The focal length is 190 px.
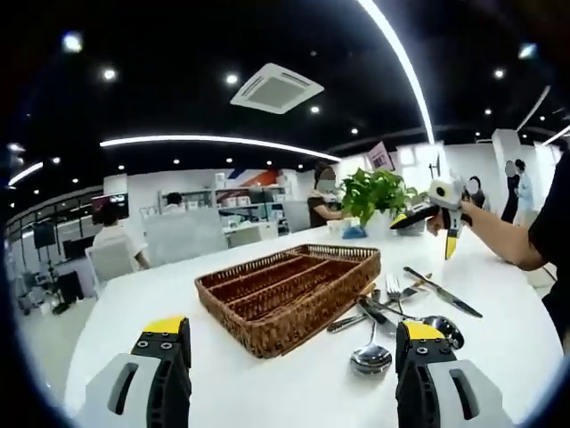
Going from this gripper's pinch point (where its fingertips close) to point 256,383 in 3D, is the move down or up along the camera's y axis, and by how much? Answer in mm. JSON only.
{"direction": "down", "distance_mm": 103}

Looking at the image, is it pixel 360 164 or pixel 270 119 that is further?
pixel 360 164

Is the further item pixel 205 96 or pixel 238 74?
pixel 205 96

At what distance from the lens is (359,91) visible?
216.9 cm

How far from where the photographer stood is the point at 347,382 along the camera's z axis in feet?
0.42

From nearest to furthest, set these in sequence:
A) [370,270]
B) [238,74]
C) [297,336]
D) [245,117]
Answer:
[297,336] → [370,270] → [238,74] → [245,117]

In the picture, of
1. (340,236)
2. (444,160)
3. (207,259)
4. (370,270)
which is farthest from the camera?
(444,160)

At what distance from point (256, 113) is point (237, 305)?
124.19 inches

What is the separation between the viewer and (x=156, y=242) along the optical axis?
0.80 meters

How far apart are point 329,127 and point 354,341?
13.152 feet

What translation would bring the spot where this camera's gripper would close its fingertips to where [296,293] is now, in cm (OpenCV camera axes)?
(0.5, 6.2, 20.0)

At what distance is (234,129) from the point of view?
9.757 feet

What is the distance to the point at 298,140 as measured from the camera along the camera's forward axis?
396.4 cm

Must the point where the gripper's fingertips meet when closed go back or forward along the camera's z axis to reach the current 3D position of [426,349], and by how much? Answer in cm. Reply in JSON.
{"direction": "back", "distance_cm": 6.8}

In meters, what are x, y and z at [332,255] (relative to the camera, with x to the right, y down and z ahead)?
(0.103, 0.068, 0.504)

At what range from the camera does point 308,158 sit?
16.941ft

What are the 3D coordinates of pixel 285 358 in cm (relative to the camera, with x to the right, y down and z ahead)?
(-1.1, 14.6, 18.1)

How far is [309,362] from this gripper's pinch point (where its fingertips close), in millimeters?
106

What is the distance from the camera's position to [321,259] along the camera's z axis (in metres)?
0.41

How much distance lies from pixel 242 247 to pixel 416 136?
4785mm

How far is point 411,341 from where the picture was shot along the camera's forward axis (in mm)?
66

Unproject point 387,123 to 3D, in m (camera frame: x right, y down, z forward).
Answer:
(1.999, -2.300, 3.202)

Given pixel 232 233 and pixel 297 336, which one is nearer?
pixel 297 336

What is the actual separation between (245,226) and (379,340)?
3.13 m

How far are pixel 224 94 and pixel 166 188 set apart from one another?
2.67m

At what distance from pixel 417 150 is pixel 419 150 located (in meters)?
0.07

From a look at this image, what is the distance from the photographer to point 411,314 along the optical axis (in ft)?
0.69
